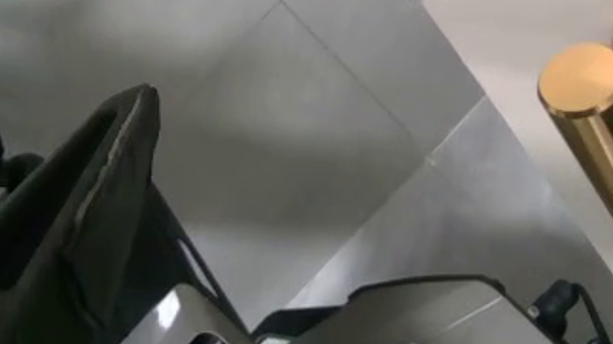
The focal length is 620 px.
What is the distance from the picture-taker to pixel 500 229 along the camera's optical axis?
2.847 feet

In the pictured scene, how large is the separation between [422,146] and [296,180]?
0.183 meters

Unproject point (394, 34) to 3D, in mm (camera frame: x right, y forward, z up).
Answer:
(105, 714, 161)

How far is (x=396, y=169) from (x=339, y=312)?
10.03 inches

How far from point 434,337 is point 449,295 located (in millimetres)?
77

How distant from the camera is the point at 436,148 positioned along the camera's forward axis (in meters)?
0.863

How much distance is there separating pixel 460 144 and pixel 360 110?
0.190m

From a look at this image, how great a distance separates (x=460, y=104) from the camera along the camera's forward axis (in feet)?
2.704

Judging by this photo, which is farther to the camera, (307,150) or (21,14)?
(307,150)

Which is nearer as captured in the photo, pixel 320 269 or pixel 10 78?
pixel 10 78

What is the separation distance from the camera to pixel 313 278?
37.43 inches

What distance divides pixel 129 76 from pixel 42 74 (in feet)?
0.261

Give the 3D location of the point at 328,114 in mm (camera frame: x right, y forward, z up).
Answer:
(29, 756, 71)

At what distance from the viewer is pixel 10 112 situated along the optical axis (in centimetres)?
62.9

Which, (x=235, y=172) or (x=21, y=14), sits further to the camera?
(x=235, y=172)

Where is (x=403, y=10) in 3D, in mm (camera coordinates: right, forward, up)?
(114, 698, 187)

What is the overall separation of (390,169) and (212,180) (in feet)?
0.811

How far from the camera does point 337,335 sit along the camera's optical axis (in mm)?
962

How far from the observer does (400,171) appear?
0.868 m

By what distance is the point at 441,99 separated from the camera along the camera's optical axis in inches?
31.72

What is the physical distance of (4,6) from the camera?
0.559m
